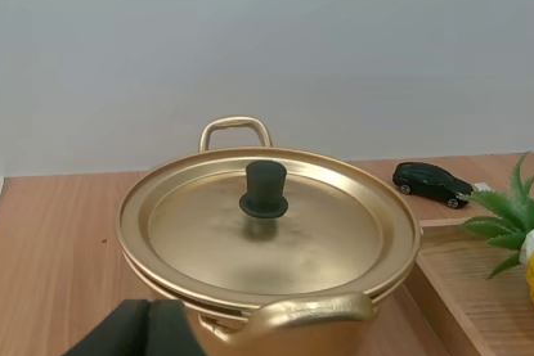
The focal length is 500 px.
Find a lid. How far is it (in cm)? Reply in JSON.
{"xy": [333, 235], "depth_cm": 27.3}
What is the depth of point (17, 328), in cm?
31.4
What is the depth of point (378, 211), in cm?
29.8
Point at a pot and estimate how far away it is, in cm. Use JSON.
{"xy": [287, 354], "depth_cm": 24.7}
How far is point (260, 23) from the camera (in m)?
0.435
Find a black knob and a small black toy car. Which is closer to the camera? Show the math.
Black knob: at (264, 189), depth ~ 27.6 cm
Small black toy car: at (432, 181), depth ~ 43.5 cm
Compare the depths: 27.6 < 43.5
Closer to the camera: black knob
